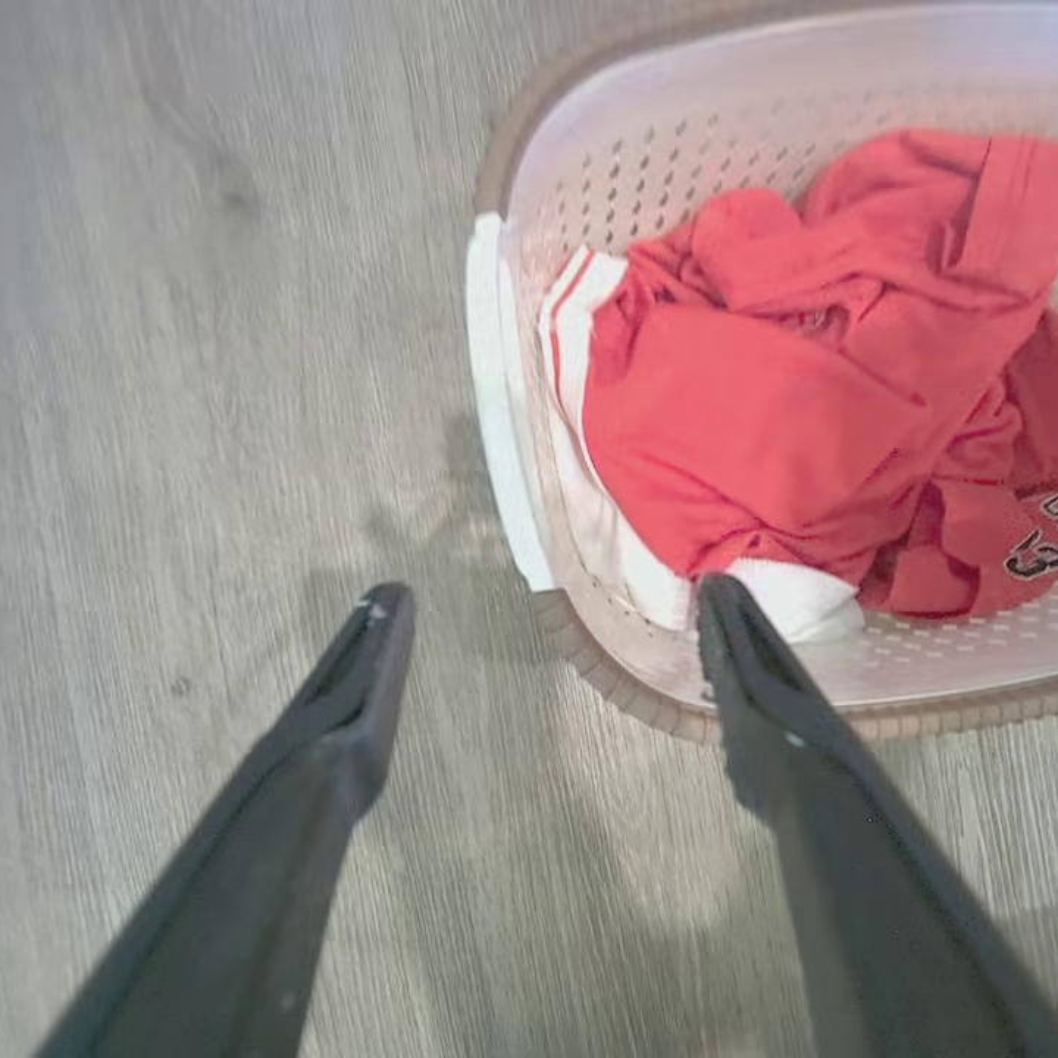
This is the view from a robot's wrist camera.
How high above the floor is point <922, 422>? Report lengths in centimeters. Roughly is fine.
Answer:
7 cm
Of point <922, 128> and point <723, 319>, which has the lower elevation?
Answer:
point <723, 319>
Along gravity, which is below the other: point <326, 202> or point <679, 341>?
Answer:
point <326, 202>
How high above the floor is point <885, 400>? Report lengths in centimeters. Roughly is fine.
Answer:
7 cm
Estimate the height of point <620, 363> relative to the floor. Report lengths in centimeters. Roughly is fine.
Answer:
6 cm
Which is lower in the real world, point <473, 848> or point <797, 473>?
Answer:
point <473, 848>
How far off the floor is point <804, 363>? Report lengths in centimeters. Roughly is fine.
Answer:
7 cm
